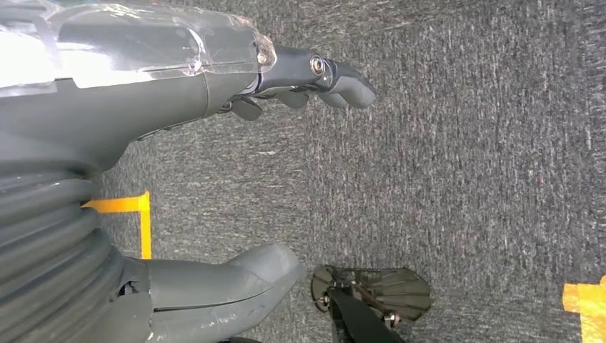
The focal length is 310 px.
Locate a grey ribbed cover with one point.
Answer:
[43,244]

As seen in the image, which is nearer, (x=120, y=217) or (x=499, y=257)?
(x=499, y=257)

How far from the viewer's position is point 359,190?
1.506ft

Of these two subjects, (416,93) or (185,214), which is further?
(185,214)

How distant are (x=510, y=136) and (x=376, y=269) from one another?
0.245 meters

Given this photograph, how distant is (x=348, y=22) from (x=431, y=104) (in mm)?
195

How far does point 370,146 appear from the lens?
459mm

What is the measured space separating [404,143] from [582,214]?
0.213 meters

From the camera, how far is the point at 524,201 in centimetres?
36.7

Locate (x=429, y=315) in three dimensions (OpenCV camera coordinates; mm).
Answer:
(163, 190, 398)

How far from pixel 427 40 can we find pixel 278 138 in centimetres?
27.4

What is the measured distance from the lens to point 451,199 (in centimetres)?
40.3

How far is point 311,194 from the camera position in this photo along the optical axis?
1.616 ft

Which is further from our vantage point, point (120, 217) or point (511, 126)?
point (120, 217)

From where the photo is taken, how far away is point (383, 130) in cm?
45.3

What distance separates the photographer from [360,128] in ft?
1.537

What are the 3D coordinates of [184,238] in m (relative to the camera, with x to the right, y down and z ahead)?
(-0.232, 0.136, 0.602)

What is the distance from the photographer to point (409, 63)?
44.7 cm
